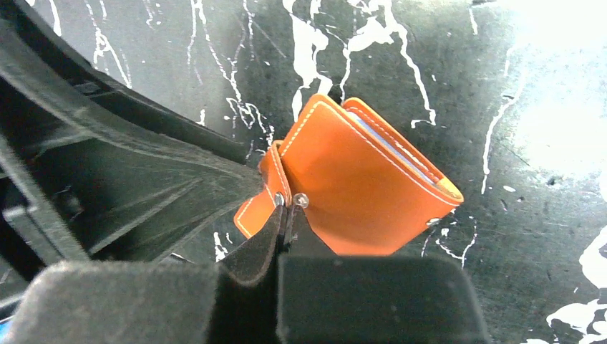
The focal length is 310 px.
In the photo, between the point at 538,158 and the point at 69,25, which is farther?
the point at 69,25

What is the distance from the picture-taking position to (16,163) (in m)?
0.080

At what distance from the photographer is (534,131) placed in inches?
4.81

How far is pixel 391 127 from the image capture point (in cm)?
14.3

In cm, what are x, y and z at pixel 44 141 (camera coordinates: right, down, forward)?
(-7.4, -1.0, 8.7)

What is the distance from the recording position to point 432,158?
5.66 inches

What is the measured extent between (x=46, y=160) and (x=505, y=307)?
20.7cm

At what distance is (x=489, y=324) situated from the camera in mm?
167

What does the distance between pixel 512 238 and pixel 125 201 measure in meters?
0.168

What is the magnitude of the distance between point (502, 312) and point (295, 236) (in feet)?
0.438

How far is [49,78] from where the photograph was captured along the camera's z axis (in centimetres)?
8.2

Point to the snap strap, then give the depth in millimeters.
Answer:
(275, 180), 159 millimeters

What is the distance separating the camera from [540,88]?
0.380 ft

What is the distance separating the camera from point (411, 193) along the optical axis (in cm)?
13.8

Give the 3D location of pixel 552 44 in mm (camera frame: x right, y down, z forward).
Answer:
(88, -46, 109)

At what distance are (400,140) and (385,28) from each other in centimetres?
4.8

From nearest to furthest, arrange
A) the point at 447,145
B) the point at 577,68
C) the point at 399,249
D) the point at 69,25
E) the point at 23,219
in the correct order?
the point at 23,219
the point at 577,68
the point at 447,145
the point at 399,249
the point at 69,25

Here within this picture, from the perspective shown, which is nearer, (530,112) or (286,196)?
(530,112)
